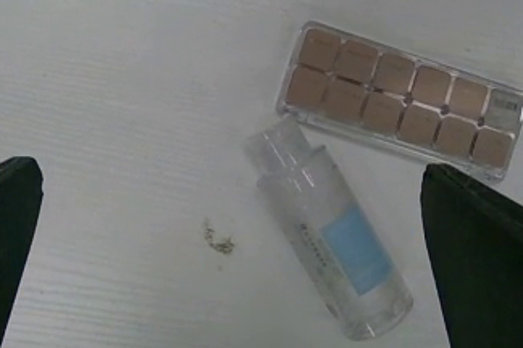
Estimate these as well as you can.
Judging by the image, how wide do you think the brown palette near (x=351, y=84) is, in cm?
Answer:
4.8 centimeters
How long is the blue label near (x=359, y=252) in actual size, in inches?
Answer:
1.5 inches
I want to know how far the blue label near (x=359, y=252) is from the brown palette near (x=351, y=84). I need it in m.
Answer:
0.085 meters
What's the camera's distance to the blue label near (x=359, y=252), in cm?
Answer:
30.3 centimeters
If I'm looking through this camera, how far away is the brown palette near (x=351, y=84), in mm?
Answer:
328 millimeters
